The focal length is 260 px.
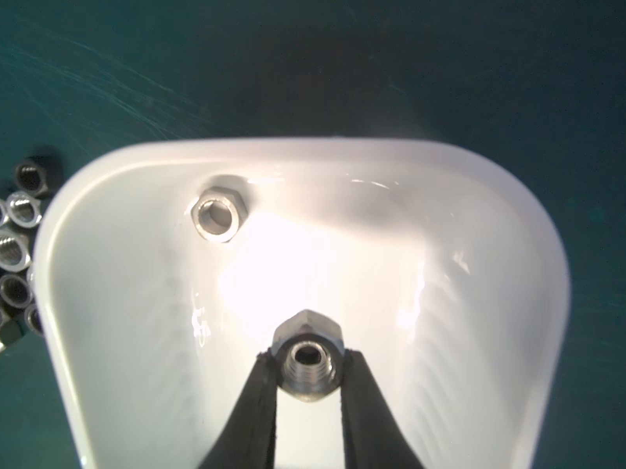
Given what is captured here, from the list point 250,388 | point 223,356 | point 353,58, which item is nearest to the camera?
point 250,388

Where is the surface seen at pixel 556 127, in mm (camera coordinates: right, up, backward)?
(114, 47, -129)

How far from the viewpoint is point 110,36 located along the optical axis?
11.7 cm

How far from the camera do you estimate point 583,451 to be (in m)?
0.179

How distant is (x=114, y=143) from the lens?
13.0 centimetres

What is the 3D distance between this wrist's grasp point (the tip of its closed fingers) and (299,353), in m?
0.012

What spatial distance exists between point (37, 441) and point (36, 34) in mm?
250

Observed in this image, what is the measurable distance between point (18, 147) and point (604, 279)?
1.045ft

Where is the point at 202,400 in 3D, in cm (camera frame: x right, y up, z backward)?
(-7.1, -9.9, -16.6)

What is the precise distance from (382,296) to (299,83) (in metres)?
0.110

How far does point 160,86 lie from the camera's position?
0.403ft

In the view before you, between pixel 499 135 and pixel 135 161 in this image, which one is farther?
pixel 499 135

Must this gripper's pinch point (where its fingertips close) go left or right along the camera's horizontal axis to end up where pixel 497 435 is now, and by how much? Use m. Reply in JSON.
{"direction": "right", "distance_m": 0.074}

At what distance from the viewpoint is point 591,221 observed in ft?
0.462

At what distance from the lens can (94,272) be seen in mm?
98

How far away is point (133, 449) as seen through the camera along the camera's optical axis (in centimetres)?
12.2

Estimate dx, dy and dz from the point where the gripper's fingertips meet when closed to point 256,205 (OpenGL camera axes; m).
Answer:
(-0.024, 0.063, -0.037)

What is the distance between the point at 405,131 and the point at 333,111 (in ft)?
0.118

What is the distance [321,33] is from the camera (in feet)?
0.388

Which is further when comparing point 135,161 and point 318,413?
point 318,413

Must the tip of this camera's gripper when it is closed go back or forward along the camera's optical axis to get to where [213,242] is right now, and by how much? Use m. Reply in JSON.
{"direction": "forward", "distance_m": 0.032}

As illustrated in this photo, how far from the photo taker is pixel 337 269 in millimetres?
143

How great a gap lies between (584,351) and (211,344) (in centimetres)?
21.4

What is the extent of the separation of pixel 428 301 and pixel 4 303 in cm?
24.5

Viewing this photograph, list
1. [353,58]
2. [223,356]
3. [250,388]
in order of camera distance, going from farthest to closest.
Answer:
[223,356] > [353,58] > [250,388]

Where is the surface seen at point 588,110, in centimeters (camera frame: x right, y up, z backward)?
(12.6, 5.3, -12.8)

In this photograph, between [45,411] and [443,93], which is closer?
[443,93]
